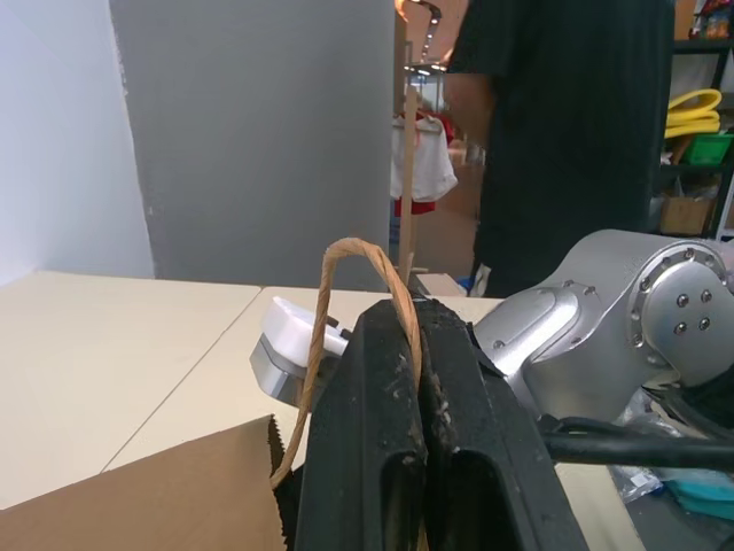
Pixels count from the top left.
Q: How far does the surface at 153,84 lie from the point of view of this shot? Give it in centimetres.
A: About 81.6 cm.
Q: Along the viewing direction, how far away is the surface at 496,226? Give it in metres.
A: I'd say 0.857 m.
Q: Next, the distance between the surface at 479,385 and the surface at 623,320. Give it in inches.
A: It's about 5.3 in.
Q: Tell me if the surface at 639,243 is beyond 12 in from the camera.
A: no
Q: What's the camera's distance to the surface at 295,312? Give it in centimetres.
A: About 14.1 cm.
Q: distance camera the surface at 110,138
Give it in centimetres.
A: It's about 79.6 cm away.
